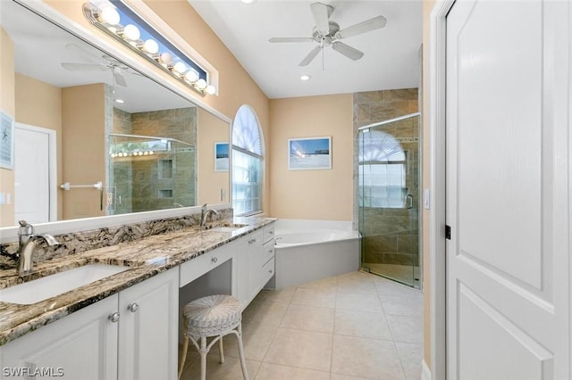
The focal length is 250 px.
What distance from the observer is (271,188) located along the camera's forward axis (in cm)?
457

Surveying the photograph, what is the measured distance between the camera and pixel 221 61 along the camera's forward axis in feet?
8.83

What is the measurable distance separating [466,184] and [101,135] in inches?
75.1

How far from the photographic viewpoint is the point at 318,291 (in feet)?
9.37

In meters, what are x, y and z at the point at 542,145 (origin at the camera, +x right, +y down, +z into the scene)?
(0.70, -0.12, 0.67)

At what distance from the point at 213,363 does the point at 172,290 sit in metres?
0.88

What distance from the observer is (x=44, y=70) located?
1.14 meters

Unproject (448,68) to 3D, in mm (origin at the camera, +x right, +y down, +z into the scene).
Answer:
(814, -612, 1234)

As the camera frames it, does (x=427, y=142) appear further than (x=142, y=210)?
No

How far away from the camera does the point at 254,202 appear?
13.4 ft

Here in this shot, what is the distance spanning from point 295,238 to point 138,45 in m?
3.20

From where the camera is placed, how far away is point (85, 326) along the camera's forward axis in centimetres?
76

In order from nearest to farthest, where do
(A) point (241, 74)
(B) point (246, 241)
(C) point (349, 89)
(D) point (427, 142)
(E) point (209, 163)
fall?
(D) point (427, 142) < (B) point (246, 241) < (E) point (209, 163) < (A) point (241, 74) < (C) point (349, 89)

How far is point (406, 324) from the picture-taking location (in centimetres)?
216

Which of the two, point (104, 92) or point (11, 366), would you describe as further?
point (104, 92)

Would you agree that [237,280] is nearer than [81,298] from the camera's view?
No

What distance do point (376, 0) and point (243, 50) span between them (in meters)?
1.49

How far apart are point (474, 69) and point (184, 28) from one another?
6.98 ft

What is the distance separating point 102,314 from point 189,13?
2.37 meters

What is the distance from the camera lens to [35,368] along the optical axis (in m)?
0.63

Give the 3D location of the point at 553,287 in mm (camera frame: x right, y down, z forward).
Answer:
(683, 250, 628)

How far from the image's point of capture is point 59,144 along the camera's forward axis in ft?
3.94

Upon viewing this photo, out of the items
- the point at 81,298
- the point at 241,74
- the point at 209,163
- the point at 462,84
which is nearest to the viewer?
the point at 81,298
